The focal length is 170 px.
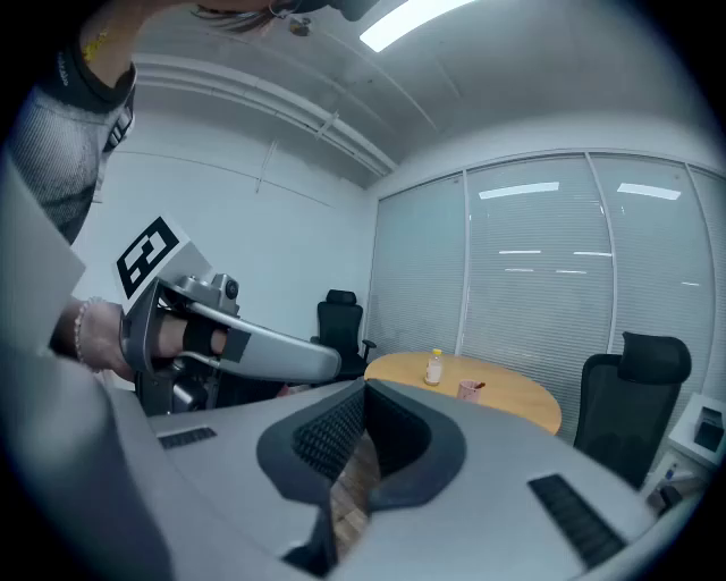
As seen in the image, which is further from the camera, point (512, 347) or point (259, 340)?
point (512, 347)

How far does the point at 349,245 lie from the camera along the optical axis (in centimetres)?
222.4

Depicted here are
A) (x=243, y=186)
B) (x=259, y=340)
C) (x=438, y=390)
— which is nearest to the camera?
(x=259, y=340)

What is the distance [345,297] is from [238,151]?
2089 millimetres

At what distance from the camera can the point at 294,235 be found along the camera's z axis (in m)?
1.776

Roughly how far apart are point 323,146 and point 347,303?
7.116 feet

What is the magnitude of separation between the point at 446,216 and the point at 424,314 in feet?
3.177

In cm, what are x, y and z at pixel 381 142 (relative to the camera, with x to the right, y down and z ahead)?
(25.9, -224.3, 210.4)

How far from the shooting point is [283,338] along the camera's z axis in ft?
0.329

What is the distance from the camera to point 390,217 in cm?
199.0

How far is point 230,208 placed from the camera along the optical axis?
4.412 ft

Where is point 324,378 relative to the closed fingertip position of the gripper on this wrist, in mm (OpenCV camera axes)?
(-21, 8, 4)

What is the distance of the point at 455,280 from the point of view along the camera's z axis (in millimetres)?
1375

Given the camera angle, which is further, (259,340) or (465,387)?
(465,387)

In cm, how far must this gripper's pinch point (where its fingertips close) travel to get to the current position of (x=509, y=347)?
144.7

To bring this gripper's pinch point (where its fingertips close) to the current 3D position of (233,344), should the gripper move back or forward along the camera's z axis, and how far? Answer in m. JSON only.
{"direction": "back", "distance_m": 0.018}

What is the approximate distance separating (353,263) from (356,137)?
4.991 feet

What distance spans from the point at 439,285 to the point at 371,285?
0.876 meters

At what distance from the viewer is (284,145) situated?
5.203 ft

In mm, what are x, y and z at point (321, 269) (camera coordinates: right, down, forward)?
(-510, -255, 1992)

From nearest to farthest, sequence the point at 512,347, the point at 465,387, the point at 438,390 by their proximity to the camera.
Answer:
the point at 465,387
the point at 438,390
the point at 512,347

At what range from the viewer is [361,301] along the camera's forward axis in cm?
220.6

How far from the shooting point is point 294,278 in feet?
5.905

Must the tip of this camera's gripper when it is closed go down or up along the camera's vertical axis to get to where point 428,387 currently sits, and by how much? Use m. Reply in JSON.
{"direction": "down", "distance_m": 0.404}

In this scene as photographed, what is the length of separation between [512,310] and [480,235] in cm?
65.3

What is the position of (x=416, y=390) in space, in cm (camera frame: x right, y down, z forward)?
(2.9, 5.6, 8.6)

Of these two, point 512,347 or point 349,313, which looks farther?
point 349,313
